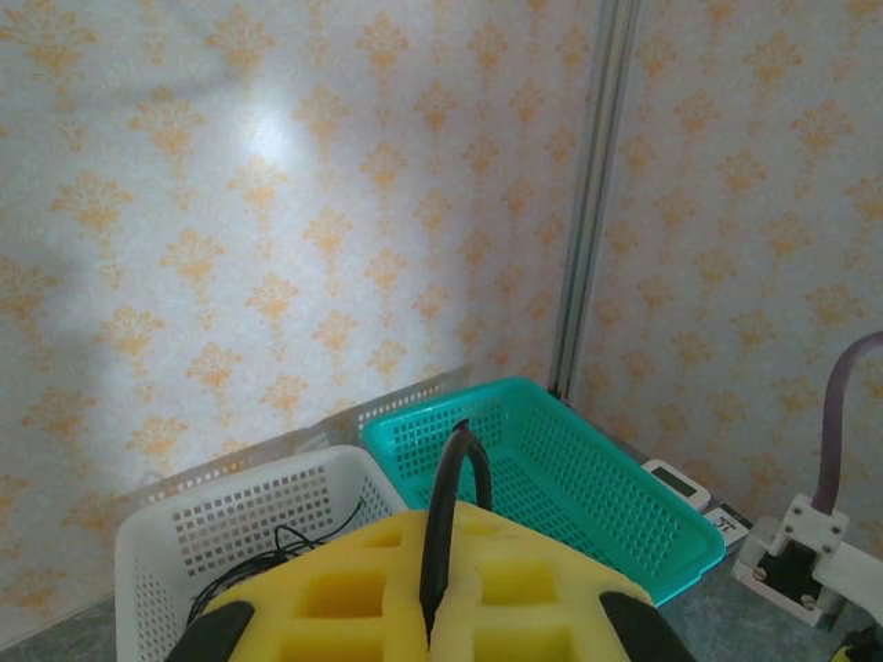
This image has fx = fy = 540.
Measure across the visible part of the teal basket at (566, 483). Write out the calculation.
True span ≈ 39.0 cm
Edges: (393, 414), (723, 543)
Span in the image = √((723 - 393)² + (543 - 414)²) = 354 px
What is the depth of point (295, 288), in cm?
59.7
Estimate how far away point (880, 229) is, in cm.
55.7
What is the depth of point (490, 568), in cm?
7.1
